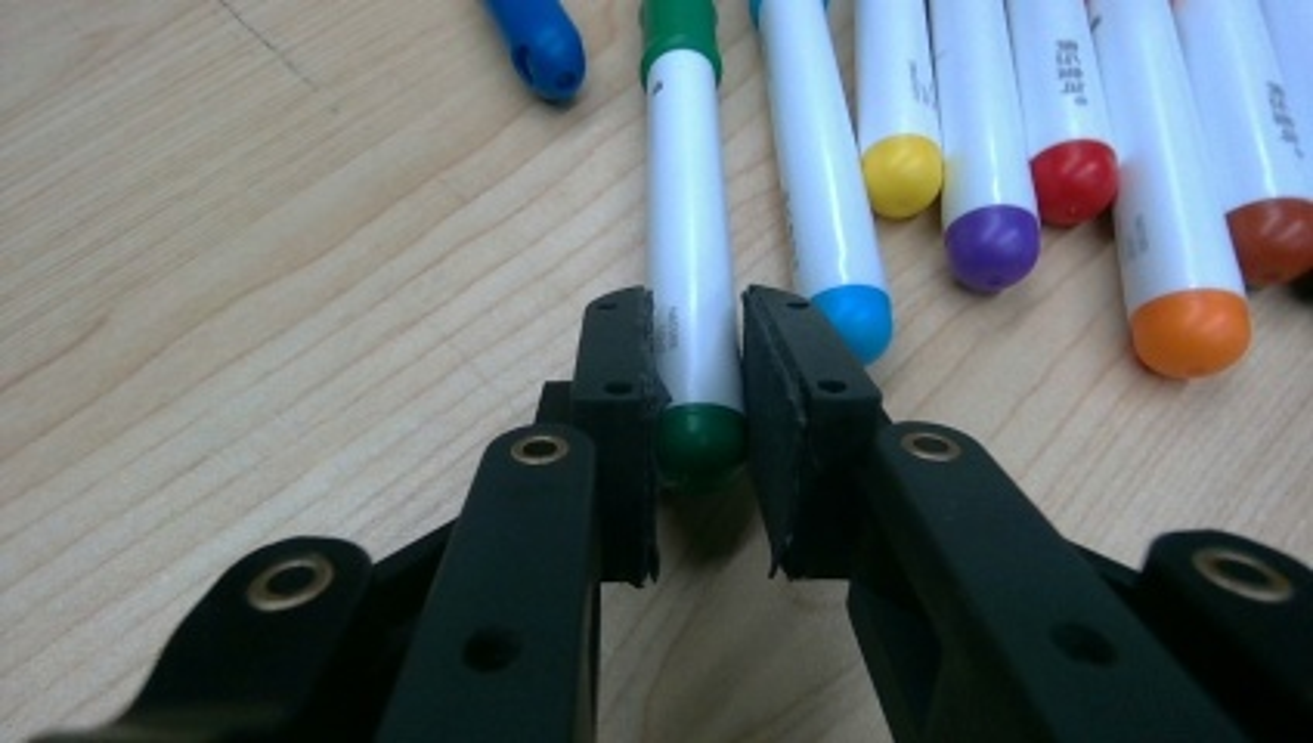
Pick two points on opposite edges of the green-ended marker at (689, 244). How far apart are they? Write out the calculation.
Physical size ~ 1.3 cm
Endpoints: (647, 247), (727, 243)
Apparent size = sqrt((727 - 647)**2 + (247 - 243)**2) = 80 px
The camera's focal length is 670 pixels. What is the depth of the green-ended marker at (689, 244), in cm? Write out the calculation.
Depth = focal length * physical size / apparent size = 670 * 1.3 / 80 = 10.9 cm
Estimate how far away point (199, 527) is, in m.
0.111
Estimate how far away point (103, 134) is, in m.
0.160
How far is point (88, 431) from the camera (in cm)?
12.1
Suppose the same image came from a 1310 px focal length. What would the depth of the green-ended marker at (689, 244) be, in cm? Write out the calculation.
Depth = focal length * physical size / apparent size = 1310 * 1.3 / 80 = 21.3 cm
